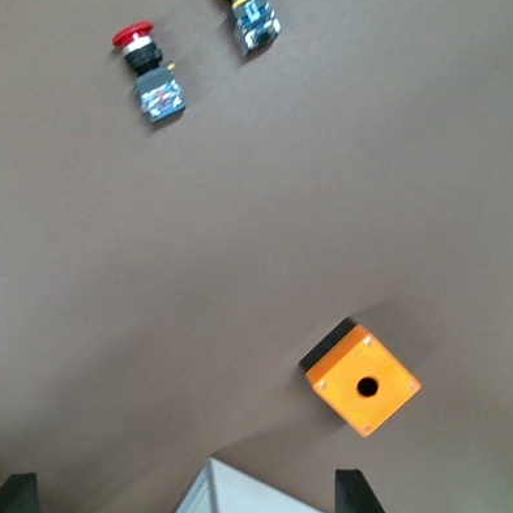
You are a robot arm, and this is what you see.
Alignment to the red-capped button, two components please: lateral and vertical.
left 2.2 inches / up 9.8 inches

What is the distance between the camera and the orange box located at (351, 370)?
18.3 inches

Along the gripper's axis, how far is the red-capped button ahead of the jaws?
11.2 inches

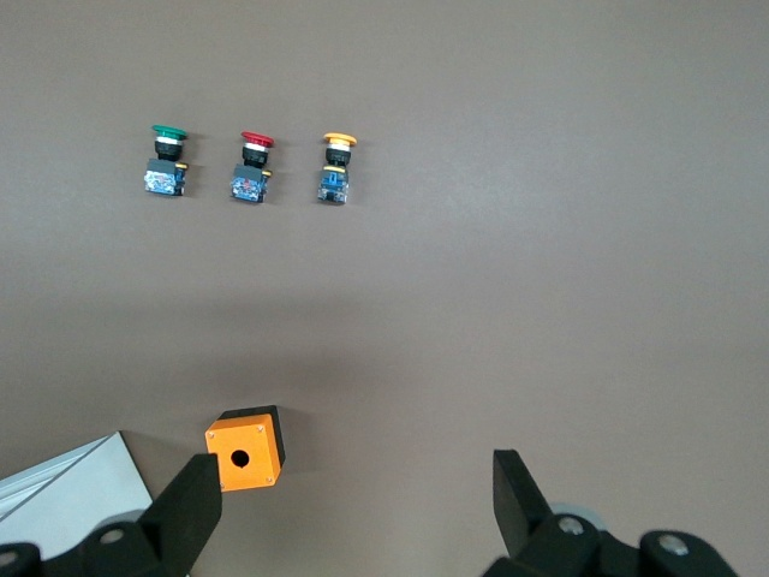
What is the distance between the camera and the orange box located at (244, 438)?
21.4 inches

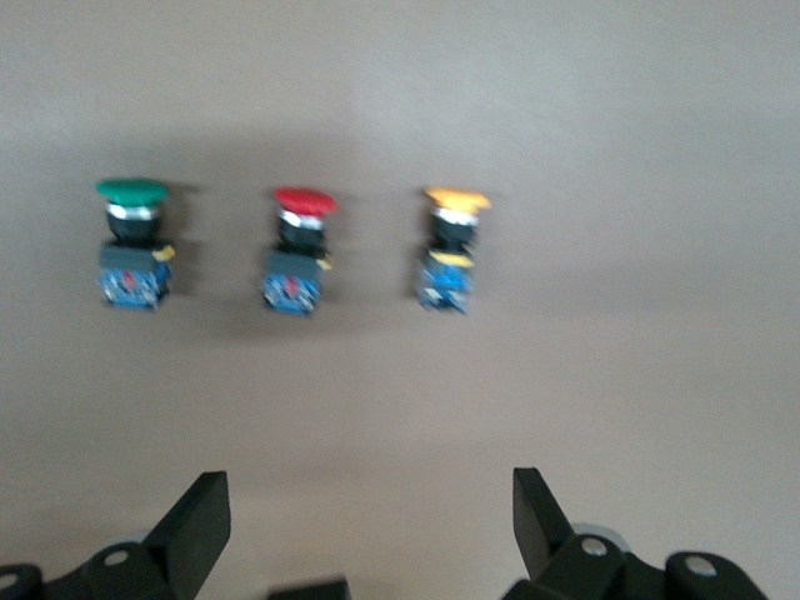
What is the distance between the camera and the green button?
11.2 inches

